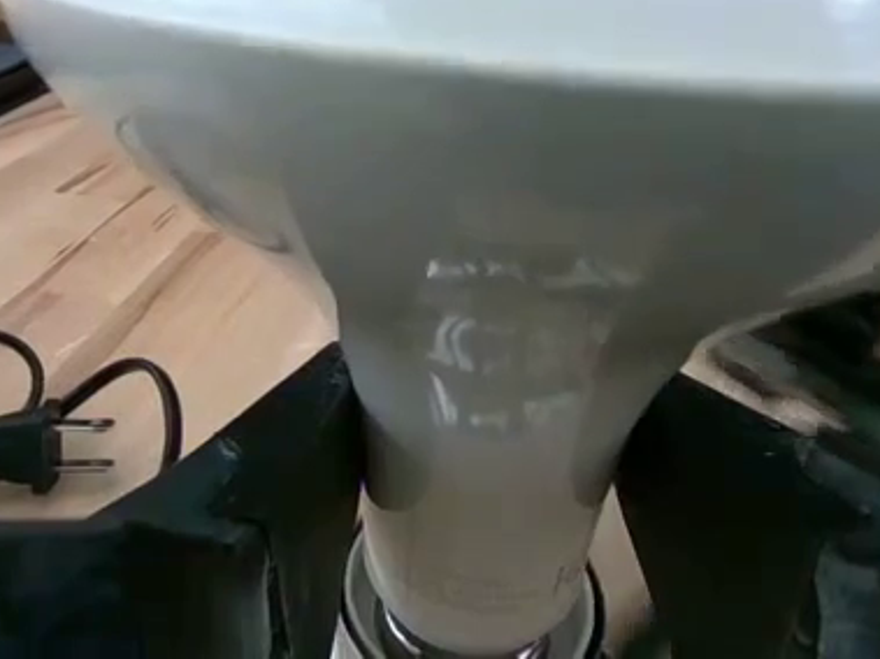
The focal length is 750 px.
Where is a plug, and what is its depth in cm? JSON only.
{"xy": [5, 449], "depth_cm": 22.9}
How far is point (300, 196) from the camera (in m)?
0.062
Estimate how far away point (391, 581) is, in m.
0.105
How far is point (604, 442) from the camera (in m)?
0.083
